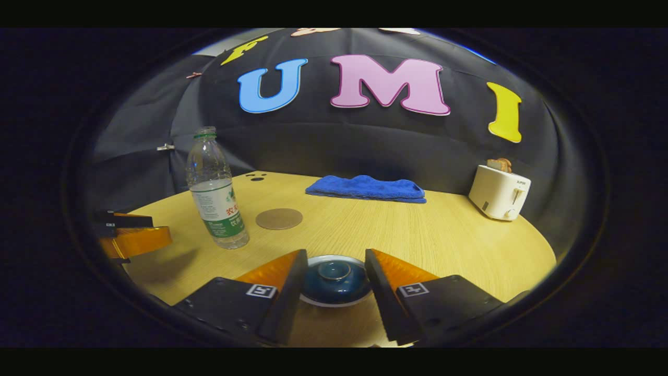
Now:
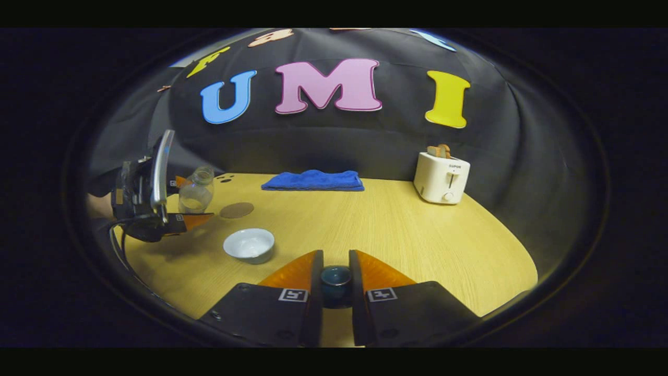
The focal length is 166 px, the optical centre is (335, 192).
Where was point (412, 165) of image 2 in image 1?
[469, 178]
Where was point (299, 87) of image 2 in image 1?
[361, 81]
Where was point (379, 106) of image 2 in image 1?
[447, 111]
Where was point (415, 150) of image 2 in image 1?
[474, 162]
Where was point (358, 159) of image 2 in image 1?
[415, 166]
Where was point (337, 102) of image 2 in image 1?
[403, 101]
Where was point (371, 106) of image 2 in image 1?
[439, 111]
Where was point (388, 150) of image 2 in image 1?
[450, 160]
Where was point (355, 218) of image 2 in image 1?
[435, 236]
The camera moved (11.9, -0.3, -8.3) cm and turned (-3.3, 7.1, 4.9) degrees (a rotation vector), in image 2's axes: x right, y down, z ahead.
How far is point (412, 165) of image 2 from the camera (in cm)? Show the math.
In image 1: (469, 178)
Lens distortion: too large to triangulate
Depth by eye: about 58.3 cm
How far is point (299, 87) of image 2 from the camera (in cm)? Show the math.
In image 1: (361, 81)
Lens distortion: too large to triangulate
Depth by eye: about 47.9 cm
